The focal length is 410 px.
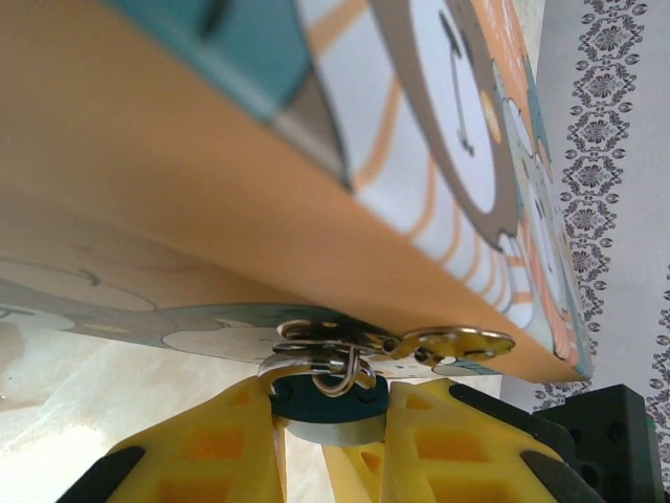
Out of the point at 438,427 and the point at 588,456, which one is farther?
the point at 588,456

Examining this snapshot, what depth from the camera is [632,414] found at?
13.2cm

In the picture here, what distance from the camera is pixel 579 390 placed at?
586 millimetres

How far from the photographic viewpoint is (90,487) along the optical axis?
0.055 m

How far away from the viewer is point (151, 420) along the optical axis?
0.137 meters

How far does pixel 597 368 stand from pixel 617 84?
386mm

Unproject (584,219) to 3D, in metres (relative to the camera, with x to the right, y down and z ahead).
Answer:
(0.358, -0.049, 0.570)

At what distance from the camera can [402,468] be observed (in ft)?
0.197

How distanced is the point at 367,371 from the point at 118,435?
9.2 centimetres

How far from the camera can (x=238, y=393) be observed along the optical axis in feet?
0.278

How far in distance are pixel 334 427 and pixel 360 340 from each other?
20 mm

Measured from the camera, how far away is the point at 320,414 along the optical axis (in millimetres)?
81

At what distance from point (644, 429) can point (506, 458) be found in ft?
0.351

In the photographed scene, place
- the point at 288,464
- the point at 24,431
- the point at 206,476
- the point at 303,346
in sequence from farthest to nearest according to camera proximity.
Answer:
the point at 288,464 > the point at 24,431 > the point at 303,346 > the point at 206,476

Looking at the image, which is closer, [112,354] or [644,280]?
[112,354]

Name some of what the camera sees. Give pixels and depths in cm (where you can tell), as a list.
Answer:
- padlock (305, 396): 8.3 cm
- shiny wire shackle (342, 373)

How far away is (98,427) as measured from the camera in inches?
4.83

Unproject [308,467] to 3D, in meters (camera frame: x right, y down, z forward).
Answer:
(-0.010, 0.112, 0.216)
